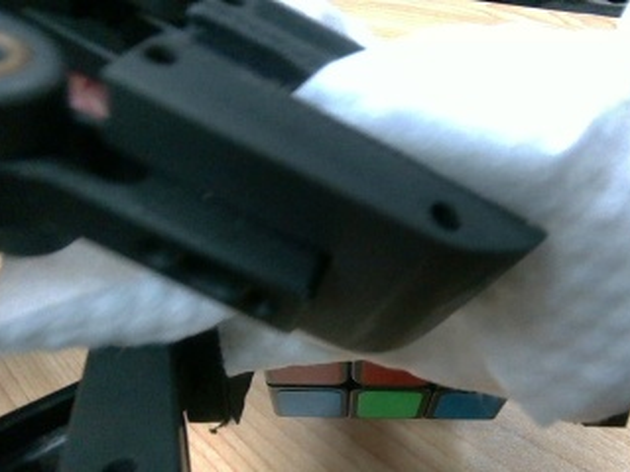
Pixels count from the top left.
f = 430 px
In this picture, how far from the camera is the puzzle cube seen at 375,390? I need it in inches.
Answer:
4.0 in
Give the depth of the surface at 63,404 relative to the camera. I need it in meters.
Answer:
0.072 m
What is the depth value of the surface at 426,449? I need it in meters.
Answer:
0.138 m
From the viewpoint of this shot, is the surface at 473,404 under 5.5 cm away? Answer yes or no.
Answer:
No
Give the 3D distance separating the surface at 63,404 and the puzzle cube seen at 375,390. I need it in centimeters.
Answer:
6.4 cm
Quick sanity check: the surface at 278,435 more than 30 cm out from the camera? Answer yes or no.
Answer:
No
